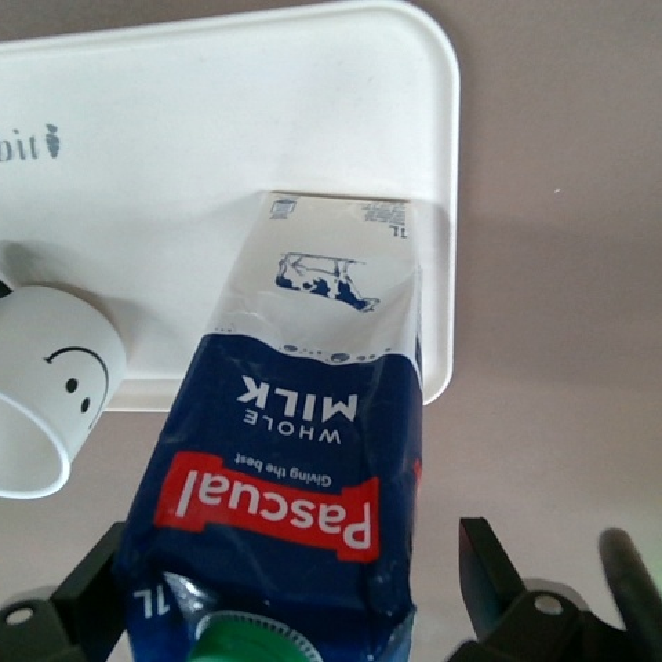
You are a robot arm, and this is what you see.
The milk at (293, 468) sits 3.7 cm from the gripper's fingertips.
